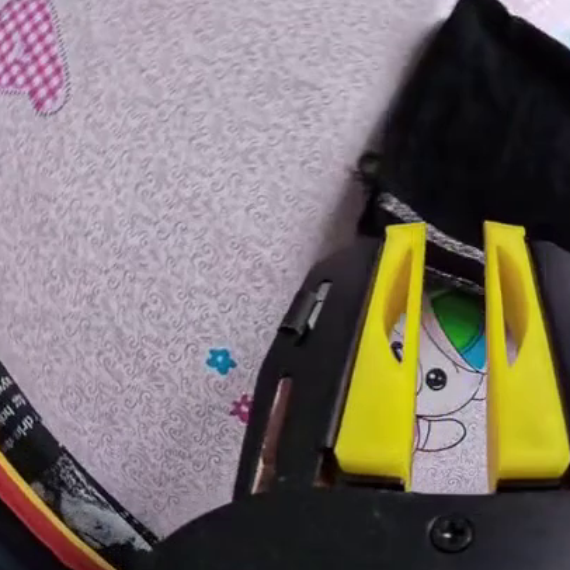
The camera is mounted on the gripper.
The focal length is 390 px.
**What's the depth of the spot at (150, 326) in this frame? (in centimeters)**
23.1 centimeters.

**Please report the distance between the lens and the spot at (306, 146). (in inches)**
8.9 inches.

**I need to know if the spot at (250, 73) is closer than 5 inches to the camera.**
No.

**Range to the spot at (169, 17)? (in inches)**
8.6 inches.

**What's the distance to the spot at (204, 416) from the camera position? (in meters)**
0.235 meters.

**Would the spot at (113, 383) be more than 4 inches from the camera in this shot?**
Yes.

